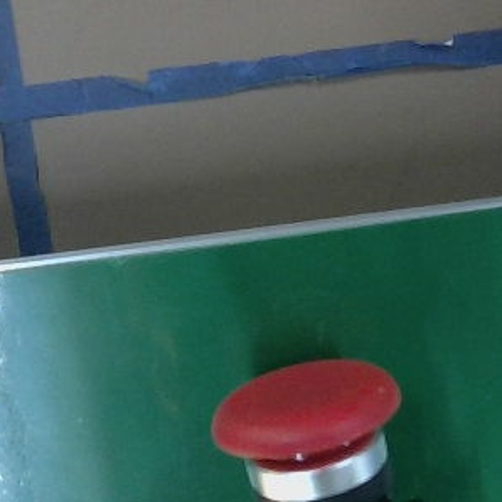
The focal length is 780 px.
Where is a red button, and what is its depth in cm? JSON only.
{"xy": [305, 410], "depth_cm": 15.7}
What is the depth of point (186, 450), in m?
0.183
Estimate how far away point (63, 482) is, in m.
0.184
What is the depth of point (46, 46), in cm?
22.8
